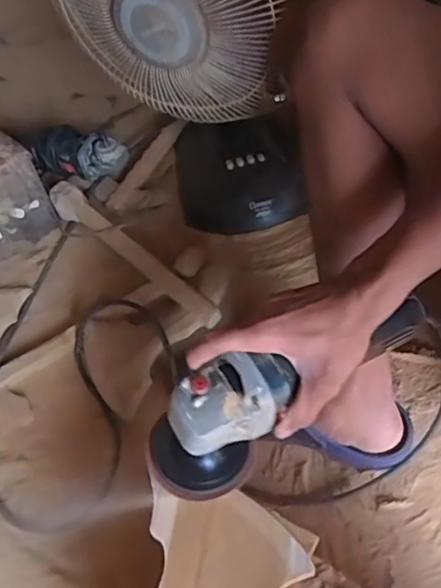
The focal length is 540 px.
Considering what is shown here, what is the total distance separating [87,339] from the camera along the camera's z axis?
74.0cm

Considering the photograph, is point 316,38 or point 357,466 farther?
point 357,466

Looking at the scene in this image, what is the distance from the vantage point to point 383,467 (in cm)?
63.9

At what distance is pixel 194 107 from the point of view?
0.700m

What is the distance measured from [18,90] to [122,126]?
0.280m

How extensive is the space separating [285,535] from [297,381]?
0.418 feet

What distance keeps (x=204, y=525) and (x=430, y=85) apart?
1.387ft

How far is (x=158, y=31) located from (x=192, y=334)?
374 millimetres

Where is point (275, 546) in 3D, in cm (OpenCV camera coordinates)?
(4.6, 20.2, 45.5)

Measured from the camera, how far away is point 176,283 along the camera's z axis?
2.534ft

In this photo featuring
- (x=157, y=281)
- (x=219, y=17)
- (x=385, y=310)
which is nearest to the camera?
(x=385, y=310)

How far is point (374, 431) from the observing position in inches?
24.48

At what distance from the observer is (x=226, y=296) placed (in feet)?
2.454

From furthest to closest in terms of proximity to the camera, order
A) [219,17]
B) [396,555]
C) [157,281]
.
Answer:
[157,281] > [396,555] > [219,17]

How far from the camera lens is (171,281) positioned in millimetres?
777

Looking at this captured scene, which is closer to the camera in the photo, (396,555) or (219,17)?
(219,17)

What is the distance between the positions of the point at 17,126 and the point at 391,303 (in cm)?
94.8

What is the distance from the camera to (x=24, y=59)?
3.733ft

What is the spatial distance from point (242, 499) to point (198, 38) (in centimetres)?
46.9

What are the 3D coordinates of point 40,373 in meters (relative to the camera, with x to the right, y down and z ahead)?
(-0.241, 0.105, 0.761)

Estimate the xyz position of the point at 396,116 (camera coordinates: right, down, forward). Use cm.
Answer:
(15.9, -16.0, 46.8)

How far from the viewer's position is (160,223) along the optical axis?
2.946 feet

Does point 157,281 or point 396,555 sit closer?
point 396,555
